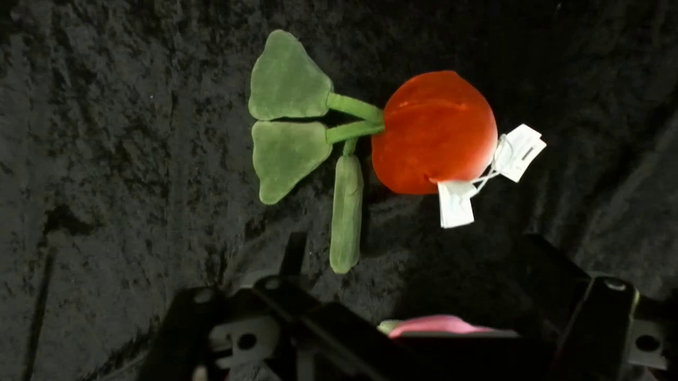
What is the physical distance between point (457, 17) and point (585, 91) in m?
0.101

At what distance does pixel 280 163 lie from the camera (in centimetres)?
29.5

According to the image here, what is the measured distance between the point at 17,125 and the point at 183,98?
17.1 centimetres

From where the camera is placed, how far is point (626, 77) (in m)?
0.258

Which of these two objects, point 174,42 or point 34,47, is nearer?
point 174,42

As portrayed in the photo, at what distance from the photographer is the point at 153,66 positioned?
1.065 ft

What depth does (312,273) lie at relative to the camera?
1.068 ft

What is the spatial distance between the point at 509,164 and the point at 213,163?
23.2 cm

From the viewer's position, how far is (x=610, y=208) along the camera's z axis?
0.273m

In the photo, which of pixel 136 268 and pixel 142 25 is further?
pixel 136 268

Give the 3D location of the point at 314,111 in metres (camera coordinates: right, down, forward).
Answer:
(-0.018, -0.056, 0.269)

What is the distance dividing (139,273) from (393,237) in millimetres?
236

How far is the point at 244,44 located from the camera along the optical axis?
1.005 ft

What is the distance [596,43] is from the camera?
0.259 meters

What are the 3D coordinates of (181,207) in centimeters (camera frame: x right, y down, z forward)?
(-13.9, 1.3, 34.0)

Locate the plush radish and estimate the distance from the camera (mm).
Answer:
(434, 133), 226 mm

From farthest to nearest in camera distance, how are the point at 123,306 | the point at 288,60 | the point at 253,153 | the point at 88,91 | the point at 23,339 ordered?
the point at 23,339 → the point at 123,306 → the point at 88,91 → the point at 253,153 → the point at 288,60

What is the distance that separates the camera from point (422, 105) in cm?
22.9
